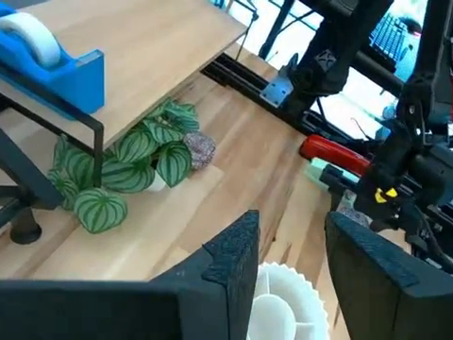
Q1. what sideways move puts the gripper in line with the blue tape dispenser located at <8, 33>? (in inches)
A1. Left: 9 inches

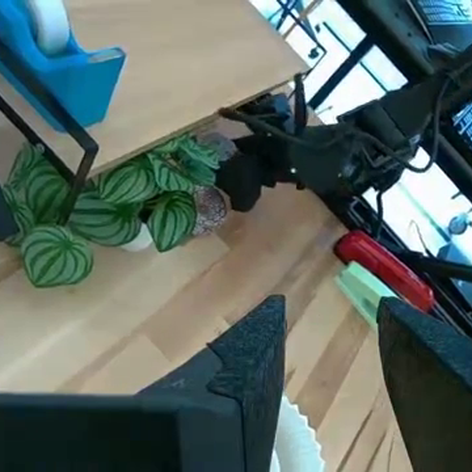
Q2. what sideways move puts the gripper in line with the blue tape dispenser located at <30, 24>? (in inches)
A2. Left: 7 inches

